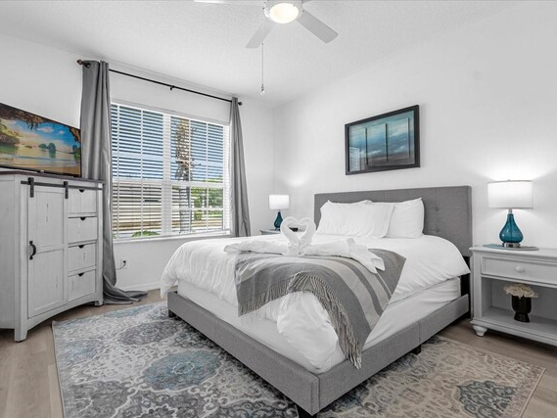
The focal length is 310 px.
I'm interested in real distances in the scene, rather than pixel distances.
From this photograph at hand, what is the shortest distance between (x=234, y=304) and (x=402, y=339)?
1.07 metres

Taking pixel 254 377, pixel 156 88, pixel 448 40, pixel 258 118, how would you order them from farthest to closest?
pixel 258 118 → pixel 156 88 → pixel 448 40 → pixel 254 377

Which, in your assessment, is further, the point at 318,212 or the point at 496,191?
the point at 318,212

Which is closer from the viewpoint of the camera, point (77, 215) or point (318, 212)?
point (77, 215)

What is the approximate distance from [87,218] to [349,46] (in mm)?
3317

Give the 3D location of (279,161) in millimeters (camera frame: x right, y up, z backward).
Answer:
(20, 812, -5169)

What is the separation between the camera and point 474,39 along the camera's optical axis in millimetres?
2834

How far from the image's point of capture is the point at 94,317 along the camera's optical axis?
2938 mm

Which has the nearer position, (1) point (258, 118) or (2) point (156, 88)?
(2) point (156, 88)

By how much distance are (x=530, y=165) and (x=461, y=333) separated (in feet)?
4.96

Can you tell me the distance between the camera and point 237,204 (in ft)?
15.2

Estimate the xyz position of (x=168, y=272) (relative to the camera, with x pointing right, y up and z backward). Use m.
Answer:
(-0.98, -0.57, -2.75)

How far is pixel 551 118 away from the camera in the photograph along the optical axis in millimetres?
2393

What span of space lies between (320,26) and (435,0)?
1.05 meters

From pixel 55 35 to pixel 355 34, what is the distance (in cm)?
304

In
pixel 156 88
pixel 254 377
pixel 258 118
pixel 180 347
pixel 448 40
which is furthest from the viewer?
pixel 258 118

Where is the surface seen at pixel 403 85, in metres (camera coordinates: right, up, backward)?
(1.42, 1.39, -3.41)

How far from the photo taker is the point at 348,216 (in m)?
3.42

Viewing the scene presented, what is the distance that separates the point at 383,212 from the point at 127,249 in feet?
10.1

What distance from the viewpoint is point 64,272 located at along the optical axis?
2.91 meters

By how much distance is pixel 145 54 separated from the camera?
11.4 feet

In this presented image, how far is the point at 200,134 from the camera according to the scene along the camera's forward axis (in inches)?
178

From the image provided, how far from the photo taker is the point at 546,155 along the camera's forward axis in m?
2.42
